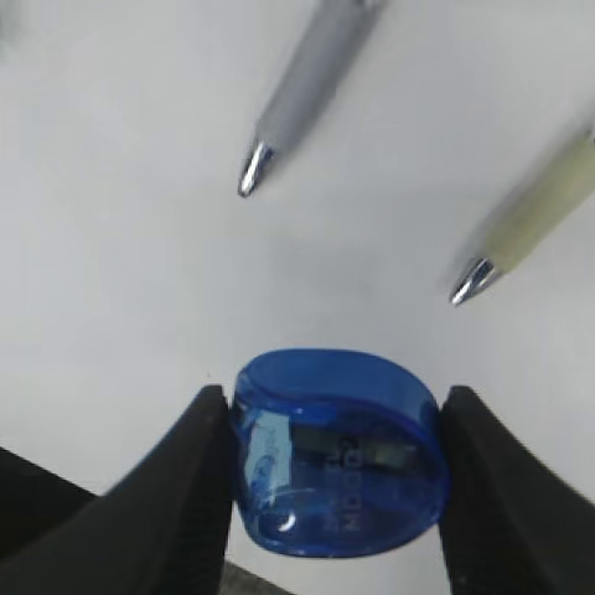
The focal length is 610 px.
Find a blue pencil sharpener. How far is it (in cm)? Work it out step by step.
Pixel: (340, 449)
Opposite edges: (333, 350), (347, 558)
Apparent span = sqrt((347 - 333)^2 + (558 - 350)^2) = 208 px
Physical span: about 3.7 cm
Depth = focal length * physical span / apparent span = 610 * 3.7 / 208 = 10.9 cm
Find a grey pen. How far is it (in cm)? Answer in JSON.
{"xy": [299, 92], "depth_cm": 14.9}
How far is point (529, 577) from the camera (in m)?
0.064
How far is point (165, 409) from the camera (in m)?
0.202
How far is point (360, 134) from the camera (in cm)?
16.1
